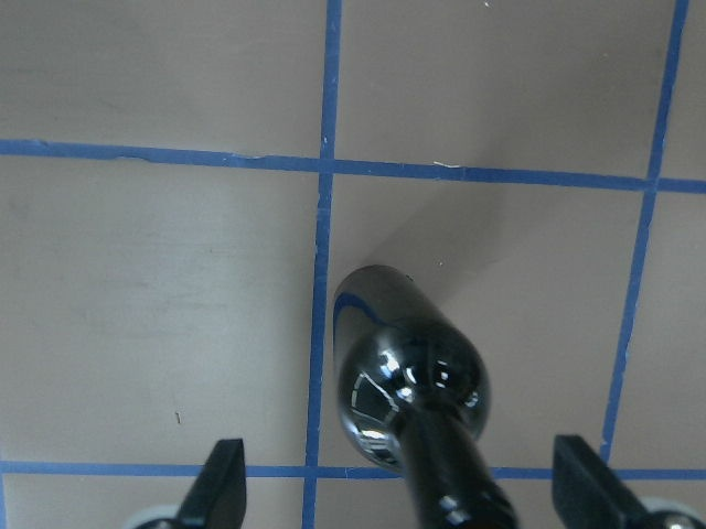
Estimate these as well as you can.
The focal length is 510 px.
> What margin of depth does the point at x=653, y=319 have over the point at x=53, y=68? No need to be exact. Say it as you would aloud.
six centimetres
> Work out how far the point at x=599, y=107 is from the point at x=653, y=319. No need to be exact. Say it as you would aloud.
seventeen centimetres
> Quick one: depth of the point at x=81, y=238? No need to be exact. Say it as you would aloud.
thirty-six centimetres
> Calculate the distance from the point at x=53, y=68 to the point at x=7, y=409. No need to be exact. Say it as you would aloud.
twenty-five centimetres
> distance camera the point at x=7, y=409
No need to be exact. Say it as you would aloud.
thirty-eight centimetres
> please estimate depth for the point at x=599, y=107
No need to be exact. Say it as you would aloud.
thirty-seven centimetres
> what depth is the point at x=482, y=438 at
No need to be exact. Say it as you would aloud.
forty-one centimetres
